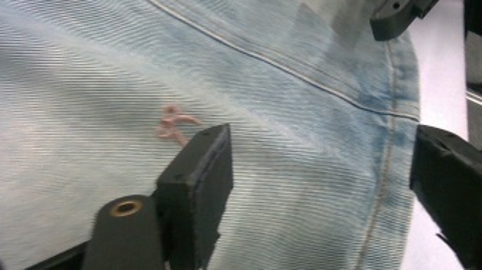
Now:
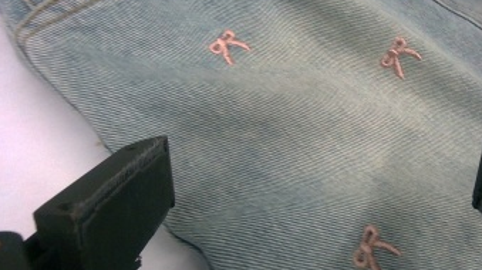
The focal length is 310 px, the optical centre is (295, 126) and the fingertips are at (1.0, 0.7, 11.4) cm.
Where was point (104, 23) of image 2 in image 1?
out of view
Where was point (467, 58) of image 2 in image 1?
[266, 104]
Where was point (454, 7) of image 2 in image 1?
[246, 48]
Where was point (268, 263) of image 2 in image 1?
out of view
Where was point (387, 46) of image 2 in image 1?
[157, 115]
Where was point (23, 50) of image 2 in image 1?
out of view
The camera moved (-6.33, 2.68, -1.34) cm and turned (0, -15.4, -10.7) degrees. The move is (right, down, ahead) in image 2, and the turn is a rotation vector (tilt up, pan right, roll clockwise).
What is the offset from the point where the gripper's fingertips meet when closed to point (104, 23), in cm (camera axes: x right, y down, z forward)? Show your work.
Same point in image 1: out of view, so can't triangulate
Estimated depth ≈ 12.3 cm
Right of the camera ≈ -7.7 cm
Down from the camera ≈ -4.2 cm
Offset = (right, down, depth) − fingertips = (-7.7, -4.2, 12.3) − (1.0, 0.7, 11.4) = (-8.7, -4.9, 0.9) cm
Between the fingers? no
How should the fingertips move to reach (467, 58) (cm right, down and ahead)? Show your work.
Same point in image 1: (266, 104)
Lens distortion: small
With the camera's turn undone = (266, 104) rotated by (0, 15.4, 10.7) degrees = (354, 107)
Disparity in x = 354 − 467 = -113 px
Pixels from centre = 354 − 295 = 59 px
Depth = (focal length × move right − pixels from centre × move ahead) / disparity = (310 × (-6.33) − 59 × (-1.34)) / (-113) = (-1962.3 − (-79.06)) / (-113) = -1883.24 / (-113) = 16.7 cm
Right of the camera = (x − centre x) × depth / focal length = (467 − 295) × 16.7 / 310 = 9.3 cm
Down from the camera = (y − centre y) × depth / focal length = (58 − 126) × 16.7 / 310 = -3.7 cm
Offset = (right, down, depth) − fingertips = (9.3, -3.7, 16.7) − (1.0, 0.7, 11.4) = (8.3, -4.4, 5.3) cm
Between the fingers? no
